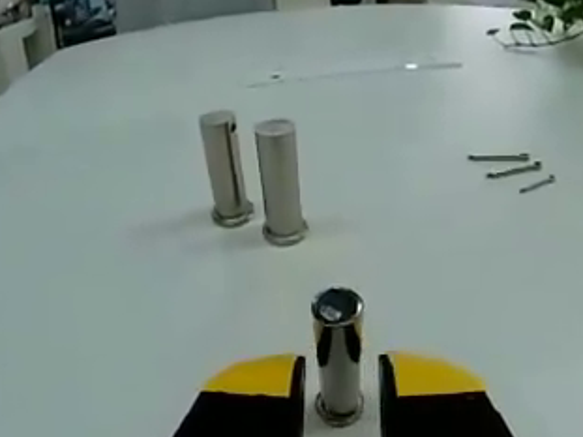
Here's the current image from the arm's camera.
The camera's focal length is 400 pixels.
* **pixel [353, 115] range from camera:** 35 centimeters
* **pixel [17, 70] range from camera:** 254 centimeters
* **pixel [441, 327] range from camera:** 16 centimeters
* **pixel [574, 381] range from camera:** 13 centimeters
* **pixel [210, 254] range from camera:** 22 centimeters
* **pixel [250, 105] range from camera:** 38 centimeters
